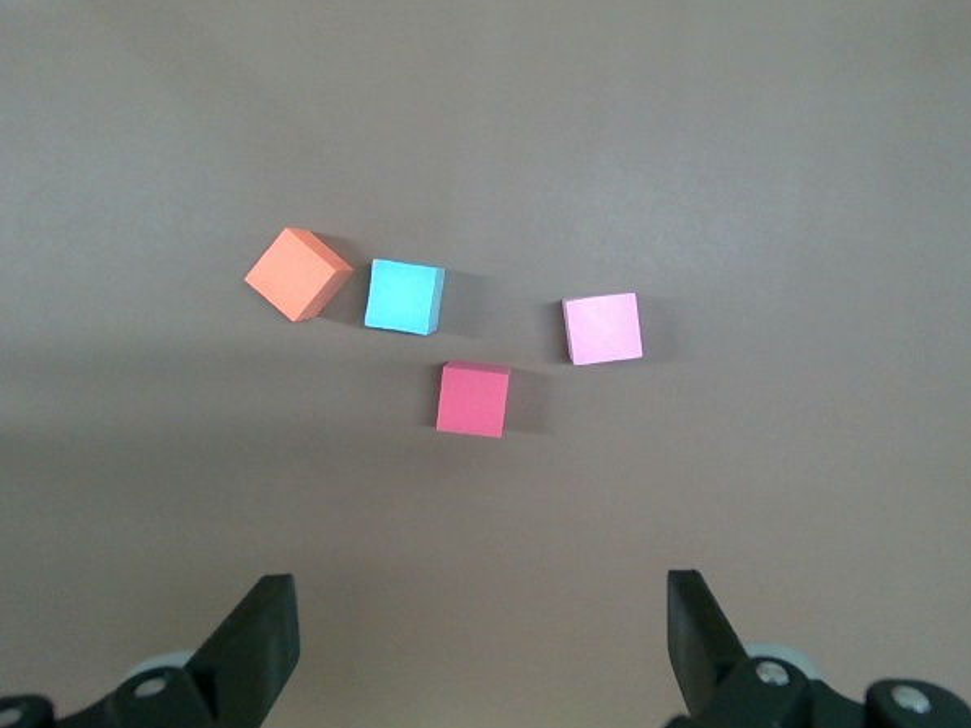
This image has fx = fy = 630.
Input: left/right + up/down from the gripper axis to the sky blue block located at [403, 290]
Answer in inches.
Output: It's 3.7 inches left and 2.6 inches up.
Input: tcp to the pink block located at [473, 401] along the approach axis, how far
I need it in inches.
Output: Something like 16.2 inches.
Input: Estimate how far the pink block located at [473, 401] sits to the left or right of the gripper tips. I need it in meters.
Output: Probably 0.032 meters left.
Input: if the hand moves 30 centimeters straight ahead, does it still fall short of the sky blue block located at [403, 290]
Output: Yes.
